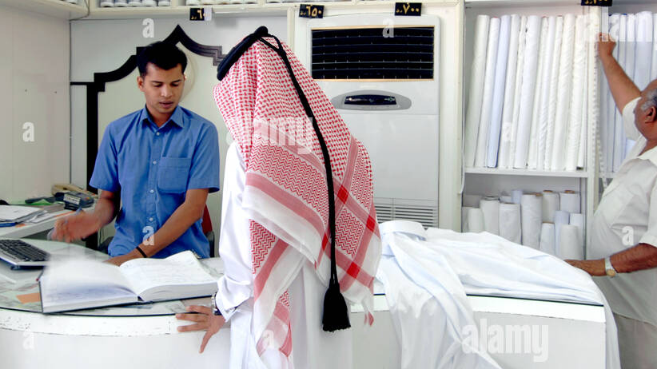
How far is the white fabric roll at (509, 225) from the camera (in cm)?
314.1
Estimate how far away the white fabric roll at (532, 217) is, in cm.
314.3
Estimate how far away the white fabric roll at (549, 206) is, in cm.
318.6
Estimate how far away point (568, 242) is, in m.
3.00
